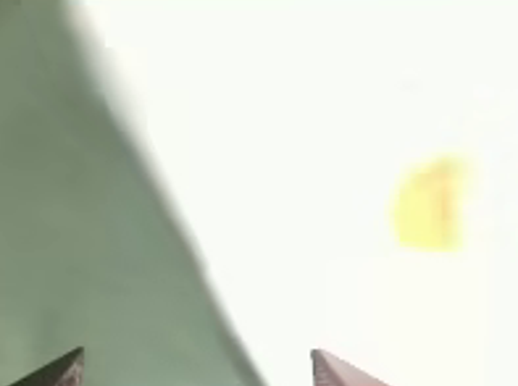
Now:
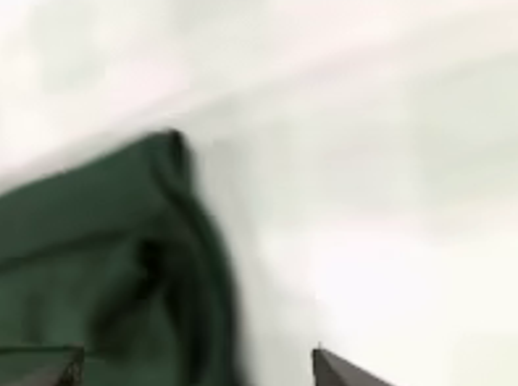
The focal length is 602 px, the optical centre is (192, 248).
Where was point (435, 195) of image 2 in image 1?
out of view
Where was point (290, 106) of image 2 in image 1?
out of view
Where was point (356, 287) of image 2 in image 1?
out of view
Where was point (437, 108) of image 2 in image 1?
out of view
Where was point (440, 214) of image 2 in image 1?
out of view
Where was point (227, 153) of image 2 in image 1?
out of view
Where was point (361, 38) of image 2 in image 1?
out of view
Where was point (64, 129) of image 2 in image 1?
out of view
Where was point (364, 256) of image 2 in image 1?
out of view
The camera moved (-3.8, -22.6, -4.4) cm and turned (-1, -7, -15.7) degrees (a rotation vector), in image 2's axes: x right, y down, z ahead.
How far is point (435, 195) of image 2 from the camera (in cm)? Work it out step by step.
In image 1: out of view, so can't triangulate
Depth by eye ~ 19.1 cm
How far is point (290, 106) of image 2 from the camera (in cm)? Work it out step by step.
In image 1: out of view, so can't triangulate
Depth by eye ~ 21.3 cm
